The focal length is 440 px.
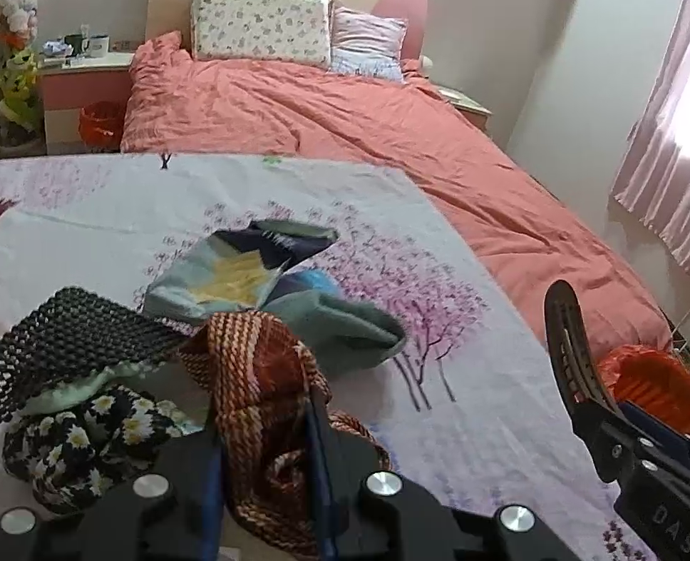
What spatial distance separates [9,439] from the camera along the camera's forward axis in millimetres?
131

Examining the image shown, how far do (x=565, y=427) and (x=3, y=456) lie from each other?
332mm

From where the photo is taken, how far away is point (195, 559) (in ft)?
0.182

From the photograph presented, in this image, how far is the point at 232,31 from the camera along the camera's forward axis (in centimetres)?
166.9

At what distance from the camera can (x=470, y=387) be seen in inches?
10.69

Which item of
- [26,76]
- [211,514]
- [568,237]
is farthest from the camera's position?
[26,76]

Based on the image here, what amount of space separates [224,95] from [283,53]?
637 mm

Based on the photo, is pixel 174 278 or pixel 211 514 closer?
pixel 211 514

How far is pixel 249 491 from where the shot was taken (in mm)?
88

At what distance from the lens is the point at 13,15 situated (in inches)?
48.82

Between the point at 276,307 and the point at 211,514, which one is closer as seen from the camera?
the point at 211,514

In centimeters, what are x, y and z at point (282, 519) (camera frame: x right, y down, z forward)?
(-1.2, 5.3, 8.7)

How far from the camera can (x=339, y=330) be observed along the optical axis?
0.221 meters

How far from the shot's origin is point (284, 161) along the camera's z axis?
446 millimetres

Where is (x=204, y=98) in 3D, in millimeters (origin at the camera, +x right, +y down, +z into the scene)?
(-433, -595, 1280)

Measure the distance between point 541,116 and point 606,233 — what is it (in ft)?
3.137

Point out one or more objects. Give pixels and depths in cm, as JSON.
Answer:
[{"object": "snack wrapper", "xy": [242, 267], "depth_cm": 22.2}, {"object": "nightstand", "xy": [85, 95], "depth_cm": 151.4}, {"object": "rust-red striped scrunchie", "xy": [271, 395], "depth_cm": 10.0}, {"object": "grey-green sock", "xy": [342, 324], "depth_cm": 22.0}, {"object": "daisy-print scrunchie", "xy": [85, 452], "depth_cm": 12.8}]

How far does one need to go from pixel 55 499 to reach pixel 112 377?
0.056 m
